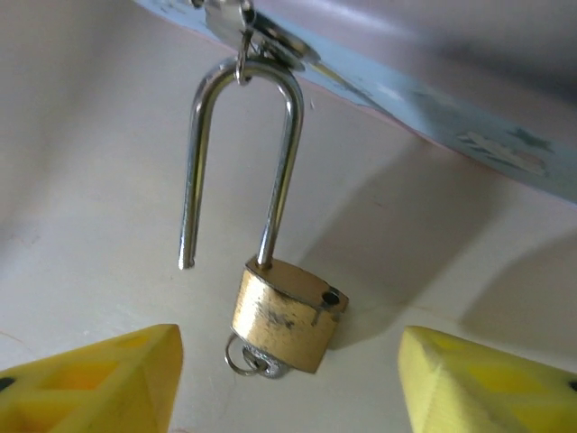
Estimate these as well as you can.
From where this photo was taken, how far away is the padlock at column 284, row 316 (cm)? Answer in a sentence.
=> Looking through the camera, the padlock at column 284, row 316 is about 9.6 cm away.
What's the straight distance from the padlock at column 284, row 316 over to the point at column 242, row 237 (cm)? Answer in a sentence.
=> The direct distance between the padlock at column 284, row 316 and the point at column 242, row 237 works out to 3.4 cm.
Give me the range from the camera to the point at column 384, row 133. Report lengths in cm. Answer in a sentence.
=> The distance between the lens and the point at column 384, row 133 is 10.1 cm.
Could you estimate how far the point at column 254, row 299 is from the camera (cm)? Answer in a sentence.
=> The distance from the camera to the point at column 254, row 299 is 9.9 cm.
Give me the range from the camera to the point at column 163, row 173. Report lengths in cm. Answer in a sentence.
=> Looking through the camera, the point at column 163, row 173 is about 13.3 cm away.
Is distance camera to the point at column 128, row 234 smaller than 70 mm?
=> No.
